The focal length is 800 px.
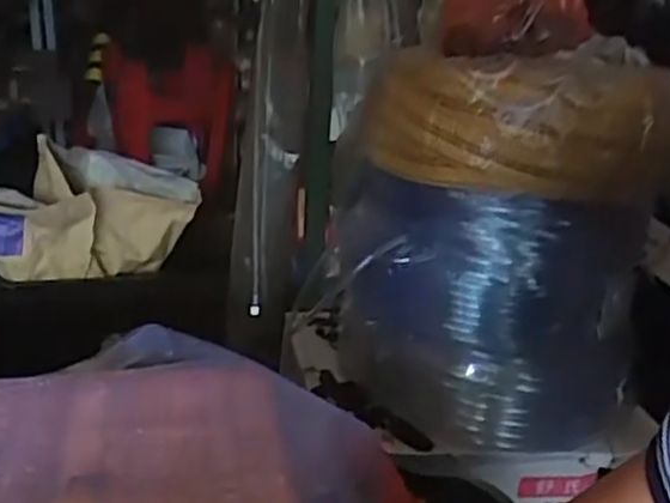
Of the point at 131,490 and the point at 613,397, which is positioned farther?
the point at 613,397

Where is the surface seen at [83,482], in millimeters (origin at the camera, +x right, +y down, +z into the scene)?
(-144, 132, 454)

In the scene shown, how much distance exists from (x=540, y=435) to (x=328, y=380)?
0.27 metres

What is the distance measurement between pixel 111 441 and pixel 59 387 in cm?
7.7

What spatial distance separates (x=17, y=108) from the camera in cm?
205.8

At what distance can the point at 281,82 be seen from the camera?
122.3 centimetres

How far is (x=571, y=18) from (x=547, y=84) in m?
0.12

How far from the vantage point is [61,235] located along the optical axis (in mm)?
1128

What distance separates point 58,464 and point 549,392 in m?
0.62

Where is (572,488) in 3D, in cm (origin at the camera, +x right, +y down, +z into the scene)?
(29.0, 28.9, 99.1)

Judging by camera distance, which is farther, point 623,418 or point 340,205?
point 340,205

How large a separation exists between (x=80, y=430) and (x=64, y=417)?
0.74 inches

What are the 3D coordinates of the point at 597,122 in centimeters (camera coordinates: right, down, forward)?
(25.9, -12.7, 79.9)

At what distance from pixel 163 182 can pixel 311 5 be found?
1.235 feet

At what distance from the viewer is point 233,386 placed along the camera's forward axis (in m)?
0.57

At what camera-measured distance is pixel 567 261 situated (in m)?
0.87

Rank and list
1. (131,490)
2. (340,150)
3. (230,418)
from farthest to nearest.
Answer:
1. (340,150)
2. (230,418)
3. (131,490)

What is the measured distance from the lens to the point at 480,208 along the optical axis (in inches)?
34.27

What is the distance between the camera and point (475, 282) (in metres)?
0.90

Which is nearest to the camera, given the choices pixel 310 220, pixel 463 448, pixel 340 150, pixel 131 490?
pixel 131 490

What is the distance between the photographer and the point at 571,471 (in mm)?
980

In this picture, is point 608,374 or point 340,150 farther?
point 340,150

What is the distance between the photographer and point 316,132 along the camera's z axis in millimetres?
1270
